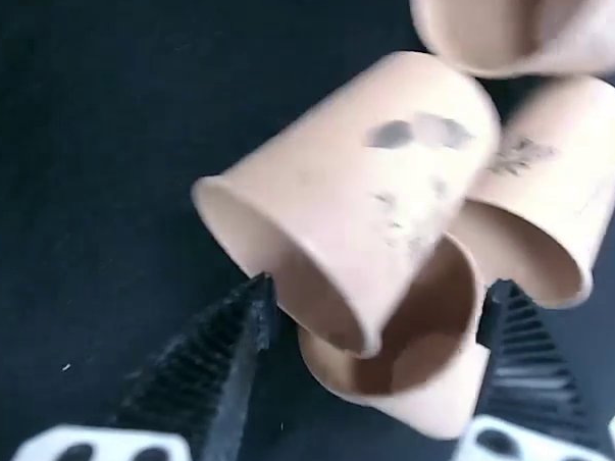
**Question:** what is distance of the surface at 143,190 to the camera
Give it in millimetres. Reply in plain English.
**Answer:** 155 mm from the camera.

**Question:** How far does the camera sit from the surface at 224,70? Give it in millimetres. Reply in plain English.
**Answer:** That's 158 mm.

**Question:** Which object, the surface at 26,38 or the surface at 152,233, has more distance to the camera? Reply in plain English.
**Answer:** The surface at 152,233 is more distant.

**Question:** Tell me the distance between the surface at 159,124 and the surface at 23,341. Give it in millimetres. Reply in plain English.
**Answer:** Somewhere around 81 mm.

**Question:** distance camera the surface at 289,17
Give it in millimetres. Reply in plain English.
**Answer:** The depth is 166 mm.

**Question:** distance from the surface at 143,190 to the surface at 152,233? Give it in millimetres. Reply in plain English.
**Answer:** roughly 16 mm

**Question:** Please report the distance between the lens and the surface at 23,341. Give it in millimetres. Reply in plain English.
**Answer:** It's about 148 mm away.

**Question:** What distance is the surface at 159,124 from the camera at? Give it in millimetres. Reply in plain English.
**Answer:** It's roughly 152 mm from the lens.

